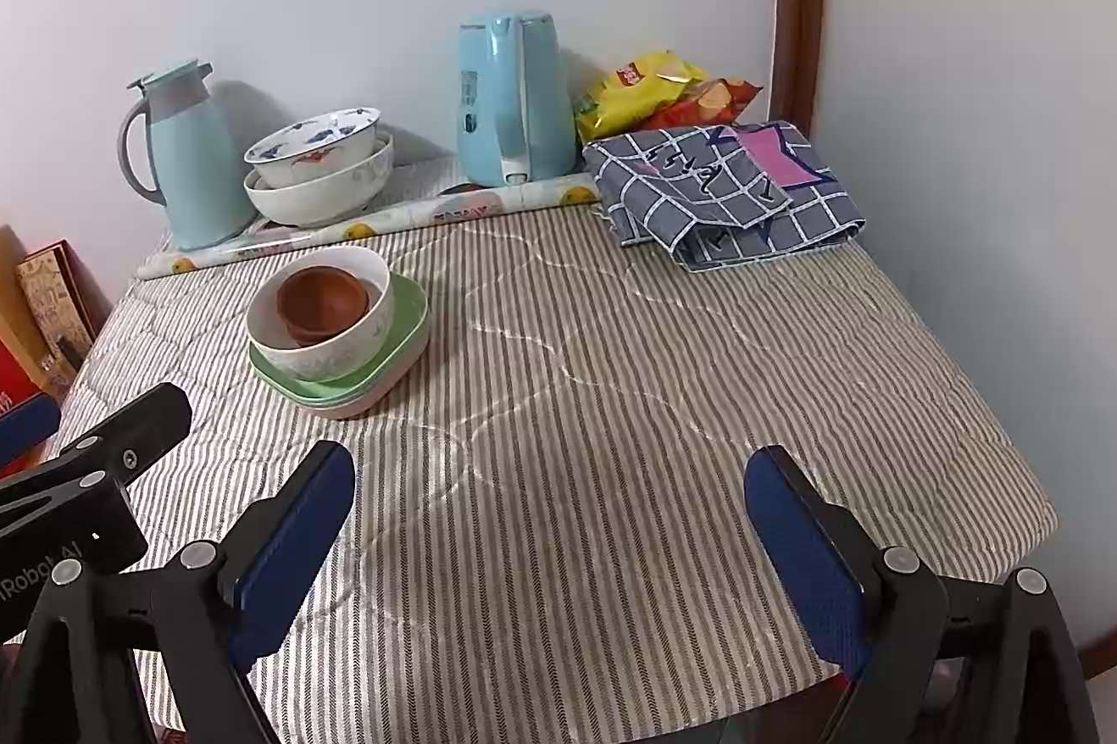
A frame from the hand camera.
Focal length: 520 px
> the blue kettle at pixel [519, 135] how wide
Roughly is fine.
about 12 centimetres
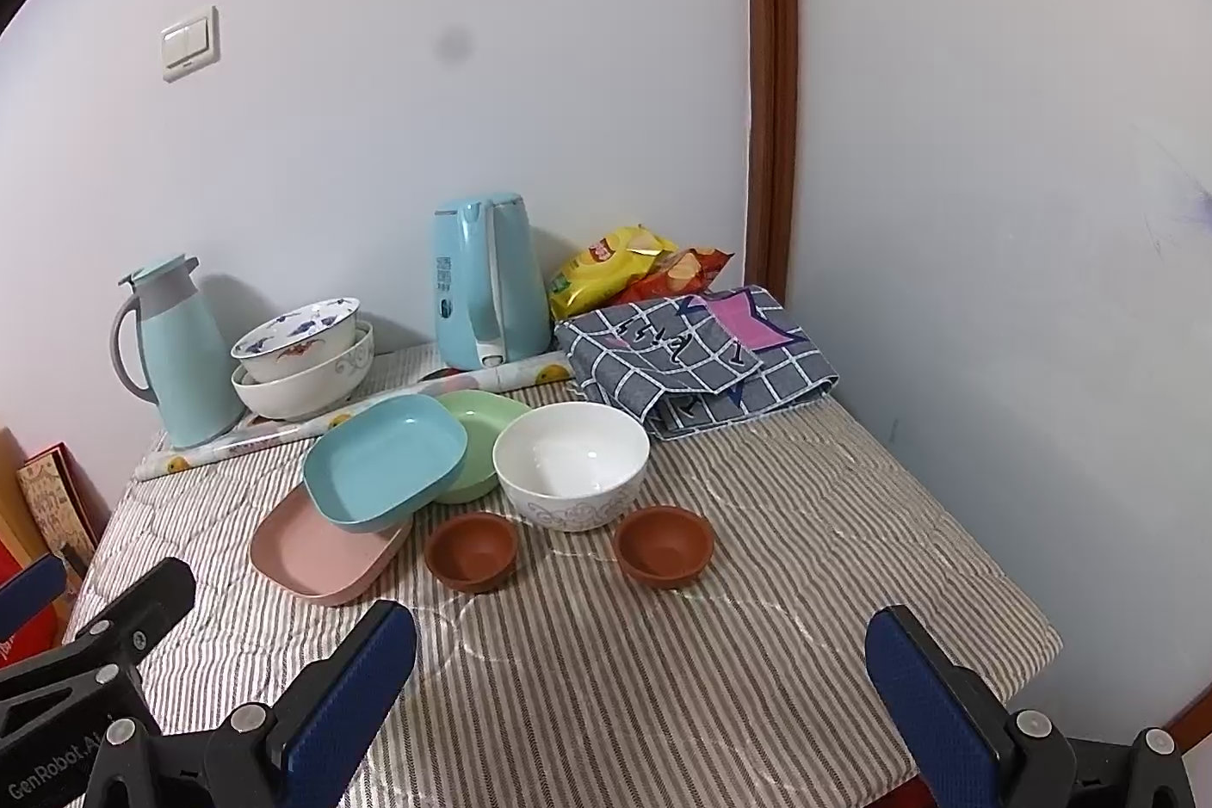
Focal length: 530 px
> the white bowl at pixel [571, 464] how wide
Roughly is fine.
about 12 centimetres
